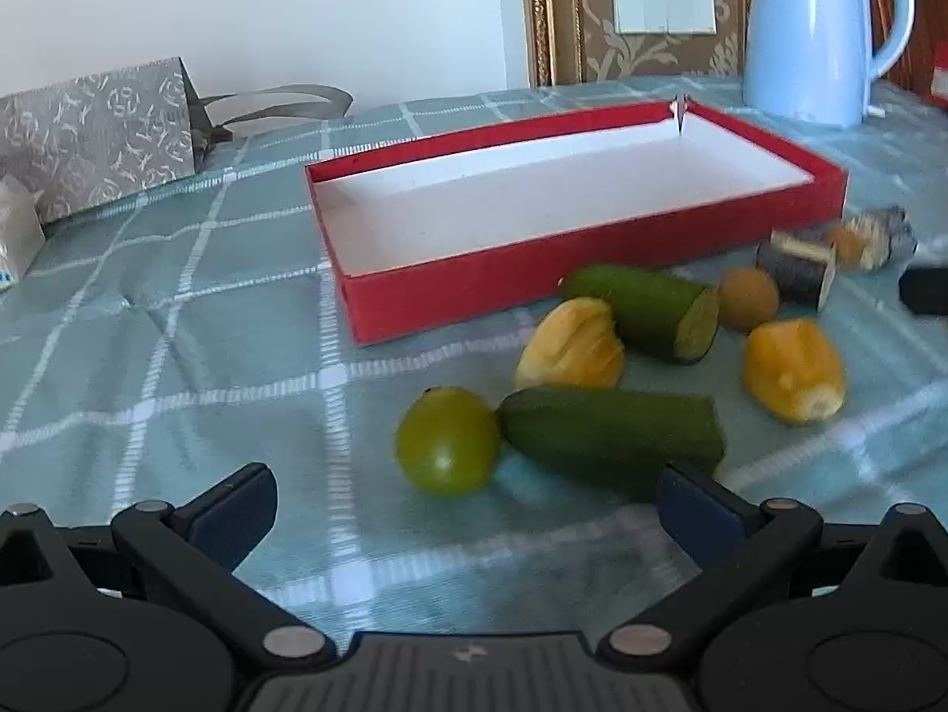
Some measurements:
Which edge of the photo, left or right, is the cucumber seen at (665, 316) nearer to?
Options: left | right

right

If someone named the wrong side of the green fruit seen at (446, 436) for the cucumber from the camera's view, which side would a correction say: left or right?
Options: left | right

right

